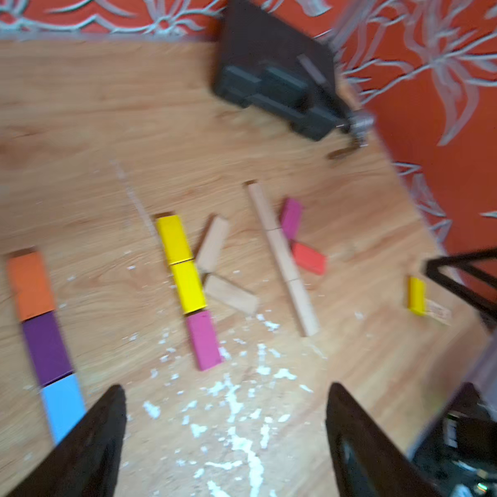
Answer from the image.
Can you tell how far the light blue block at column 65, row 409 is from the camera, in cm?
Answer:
~26.0 centimetres
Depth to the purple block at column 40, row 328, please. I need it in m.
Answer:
~0.273 metres
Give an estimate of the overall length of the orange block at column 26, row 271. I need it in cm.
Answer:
~6.0 centimetres
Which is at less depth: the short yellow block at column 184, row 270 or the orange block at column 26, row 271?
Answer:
the orange block
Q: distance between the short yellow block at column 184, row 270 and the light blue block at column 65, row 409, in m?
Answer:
~0.174 metres
